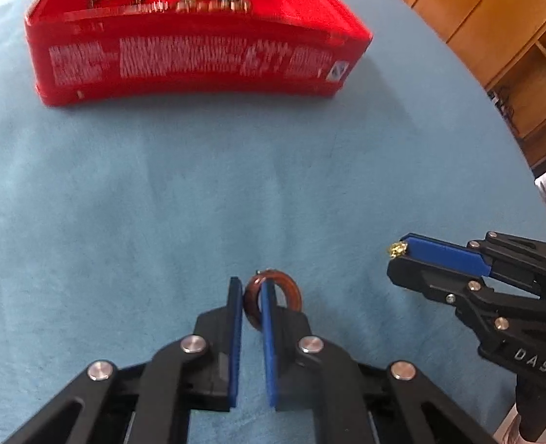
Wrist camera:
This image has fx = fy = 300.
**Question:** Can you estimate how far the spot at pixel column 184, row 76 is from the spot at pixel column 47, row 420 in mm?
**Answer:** 192 mm.

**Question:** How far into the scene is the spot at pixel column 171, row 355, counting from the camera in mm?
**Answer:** 73 mm.

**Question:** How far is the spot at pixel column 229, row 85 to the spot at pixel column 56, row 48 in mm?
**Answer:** 121 mm.

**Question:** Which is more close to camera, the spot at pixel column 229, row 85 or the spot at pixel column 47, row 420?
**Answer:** The spot at pixel column 47, row 420.

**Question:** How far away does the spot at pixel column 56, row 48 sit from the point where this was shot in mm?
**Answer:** 111 mm.

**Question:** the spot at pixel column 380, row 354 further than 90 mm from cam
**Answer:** Yes.

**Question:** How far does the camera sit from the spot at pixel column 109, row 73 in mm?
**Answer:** 144 mm.

